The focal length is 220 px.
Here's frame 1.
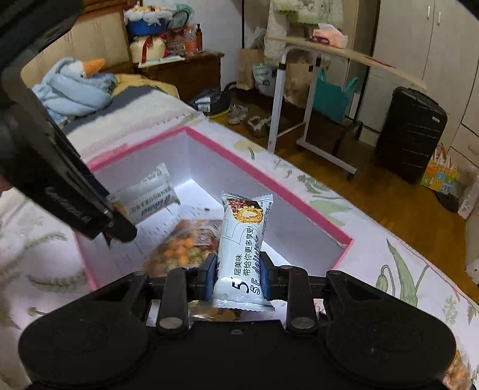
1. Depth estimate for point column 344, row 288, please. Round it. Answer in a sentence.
Point column 344, row 288 lies at roughly 3 inches from the camera.
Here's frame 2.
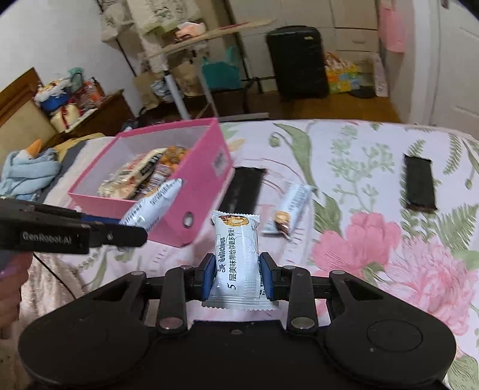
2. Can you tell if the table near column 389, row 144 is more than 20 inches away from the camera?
no
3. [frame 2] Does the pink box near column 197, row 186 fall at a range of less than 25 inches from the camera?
yes
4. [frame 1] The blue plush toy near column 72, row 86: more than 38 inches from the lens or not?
no
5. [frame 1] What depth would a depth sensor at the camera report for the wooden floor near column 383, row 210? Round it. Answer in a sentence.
The wooden floor near column 383, row 210 is at a depth of 37 inches.
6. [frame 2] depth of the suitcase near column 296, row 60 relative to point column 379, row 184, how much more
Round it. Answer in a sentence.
The distance from the camera to the suitcase near column 296, row 60 exceeds that to point column 379, row 184 by 35 inches.
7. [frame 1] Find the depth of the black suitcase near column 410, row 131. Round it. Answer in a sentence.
Along the camera's viewing axis, the black suitcase near column 410, row 131 is 36 inches out.
